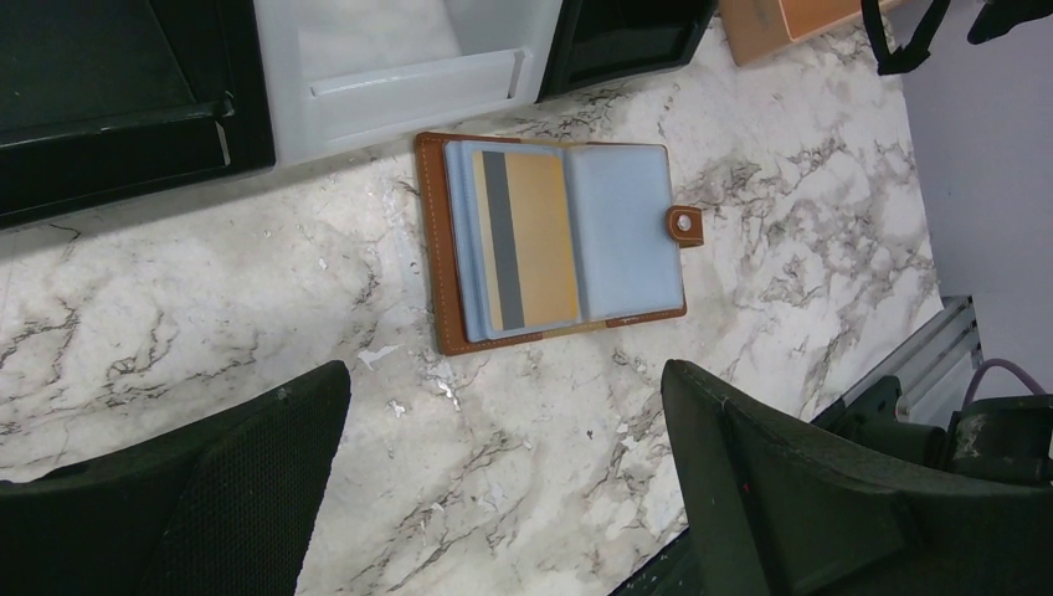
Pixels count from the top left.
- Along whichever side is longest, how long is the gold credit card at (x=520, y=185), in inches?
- Probably 3.4 inches.
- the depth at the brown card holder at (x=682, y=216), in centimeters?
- 30.5 centimeters from the camera.
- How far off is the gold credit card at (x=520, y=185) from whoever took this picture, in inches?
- I'd say 10.5 inches.
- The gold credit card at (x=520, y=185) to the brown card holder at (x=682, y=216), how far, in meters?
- approx 0.099 meters
